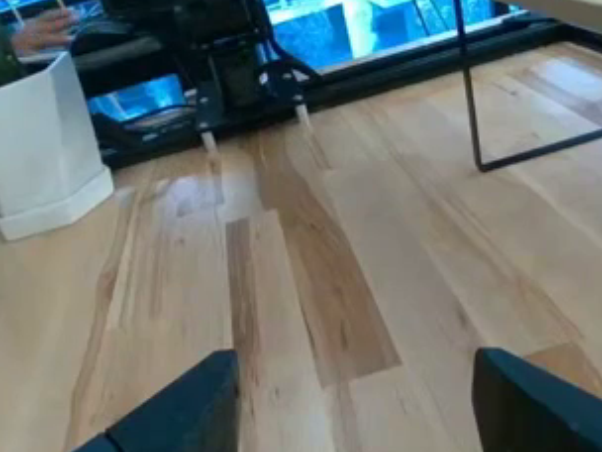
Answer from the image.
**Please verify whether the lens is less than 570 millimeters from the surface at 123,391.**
Yes

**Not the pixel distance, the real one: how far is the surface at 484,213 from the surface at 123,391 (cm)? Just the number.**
26.4

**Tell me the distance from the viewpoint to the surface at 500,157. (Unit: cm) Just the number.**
51.2

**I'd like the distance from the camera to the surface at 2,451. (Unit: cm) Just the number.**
34.5

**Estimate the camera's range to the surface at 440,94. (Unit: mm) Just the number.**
681

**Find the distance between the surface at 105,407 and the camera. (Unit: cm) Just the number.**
35.6

